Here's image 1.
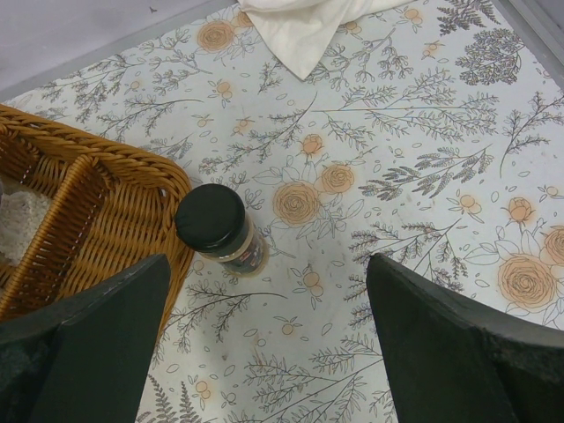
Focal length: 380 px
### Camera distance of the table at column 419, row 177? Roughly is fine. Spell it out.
Thirty-two centimetres

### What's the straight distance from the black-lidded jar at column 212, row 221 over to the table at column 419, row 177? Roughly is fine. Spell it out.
Nineteen centimetres

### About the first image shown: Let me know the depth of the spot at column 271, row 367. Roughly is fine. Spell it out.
Twenty-eight centimetres

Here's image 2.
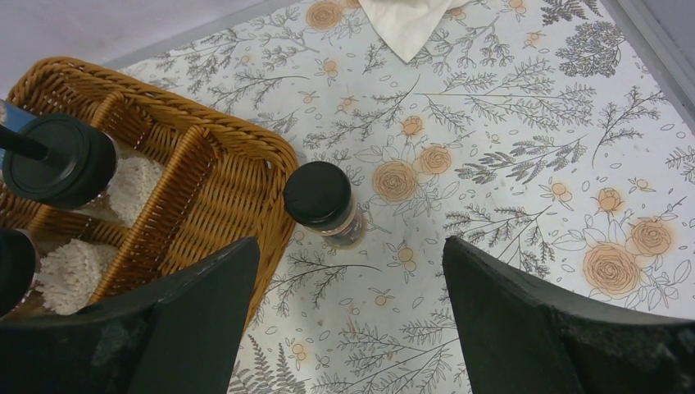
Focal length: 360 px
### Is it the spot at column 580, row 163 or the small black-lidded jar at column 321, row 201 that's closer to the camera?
The small black-lidded jar at column 321, row 201

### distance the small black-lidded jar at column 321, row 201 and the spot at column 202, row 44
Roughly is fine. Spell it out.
Twenty-nine centimetres

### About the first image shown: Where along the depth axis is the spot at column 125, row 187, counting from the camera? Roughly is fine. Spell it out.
Thirty-three centimetres

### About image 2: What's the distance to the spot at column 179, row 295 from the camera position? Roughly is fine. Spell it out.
Nine centimetres

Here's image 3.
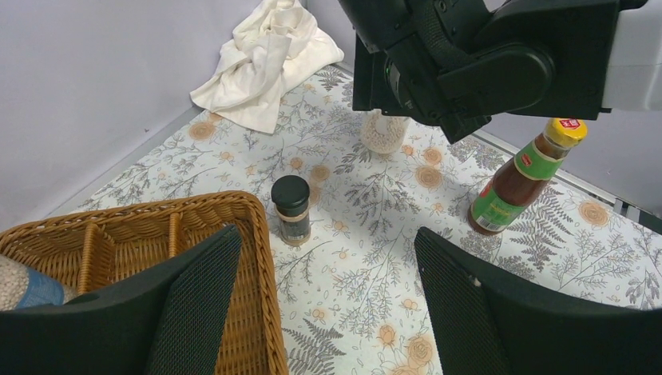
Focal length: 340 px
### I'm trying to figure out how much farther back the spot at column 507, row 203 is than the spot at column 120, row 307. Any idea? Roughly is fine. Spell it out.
Thirty-three centimetres

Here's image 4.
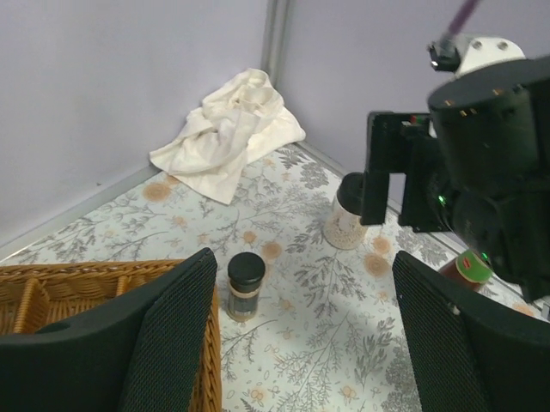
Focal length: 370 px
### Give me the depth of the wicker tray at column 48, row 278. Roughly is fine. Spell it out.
Forty-two centimetres

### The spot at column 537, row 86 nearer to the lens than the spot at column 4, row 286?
Yep

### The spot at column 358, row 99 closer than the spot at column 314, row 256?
Nope

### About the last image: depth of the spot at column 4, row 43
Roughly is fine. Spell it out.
Thirty-nine centimetres

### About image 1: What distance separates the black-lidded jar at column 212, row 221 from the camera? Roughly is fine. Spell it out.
Twenty-one centimetres

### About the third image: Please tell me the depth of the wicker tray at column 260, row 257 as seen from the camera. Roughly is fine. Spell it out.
Thirty-seven centimetres

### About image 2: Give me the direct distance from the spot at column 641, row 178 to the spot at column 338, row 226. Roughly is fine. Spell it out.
Twenty-five centimetres

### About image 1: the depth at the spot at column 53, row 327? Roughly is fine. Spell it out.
Eight centimetres

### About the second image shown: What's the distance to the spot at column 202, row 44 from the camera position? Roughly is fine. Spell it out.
Thirty-nine centimetres

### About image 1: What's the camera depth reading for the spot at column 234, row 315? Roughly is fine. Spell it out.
Thirty centimetres

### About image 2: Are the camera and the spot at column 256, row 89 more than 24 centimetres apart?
Yep

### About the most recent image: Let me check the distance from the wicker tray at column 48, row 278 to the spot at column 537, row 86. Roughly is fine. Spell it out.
Forty-seven centimetres

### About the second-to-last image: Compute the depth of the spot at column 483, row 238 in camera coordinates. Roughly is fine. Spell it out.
Forty-six centimetres

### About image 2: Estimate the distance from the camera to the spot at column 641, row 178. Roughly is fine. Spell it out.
Twenty-nine centimetres

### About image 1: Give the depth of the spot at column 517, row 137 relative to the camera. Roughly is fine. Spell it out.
Thirty-two centimetres

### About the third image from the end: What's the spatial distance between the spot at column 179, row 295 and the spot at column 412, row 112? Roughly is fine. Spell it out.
Twenty-nine centimetres

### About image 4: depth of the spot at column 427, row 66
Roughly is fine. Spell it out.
Fifty-four centimetres

